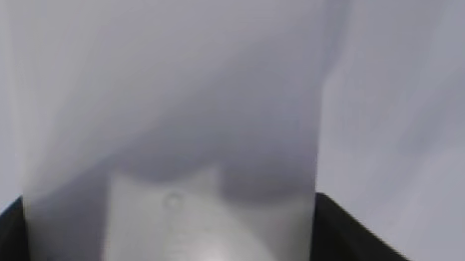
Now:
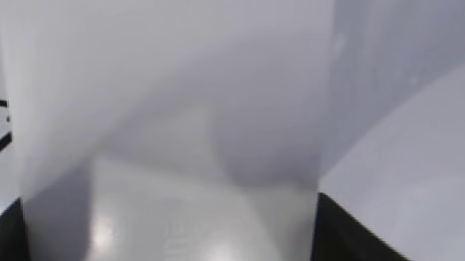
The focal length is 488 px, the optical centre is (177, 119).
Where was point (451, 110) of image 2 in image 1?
out of view
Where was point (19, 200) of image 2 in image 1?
on the gripper
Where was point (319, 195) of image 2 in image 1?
on the gripper
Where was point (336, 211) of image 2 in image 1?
on the gripper
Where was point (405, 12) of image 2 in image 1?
out of view
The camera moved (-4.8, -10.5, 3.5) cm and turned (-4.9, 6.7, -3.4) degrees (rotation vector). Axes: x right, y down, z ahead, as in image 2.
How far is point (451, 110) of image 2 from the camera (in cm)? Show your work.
Match in image 1: out of view, so can't triangulate
Estimated depth ~ 13.8 cm
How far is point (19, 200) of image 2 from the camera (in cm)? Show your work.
Match in image 1: it moves with the camera, so can't triangulate
Estimated depth ~ 11.0 cm
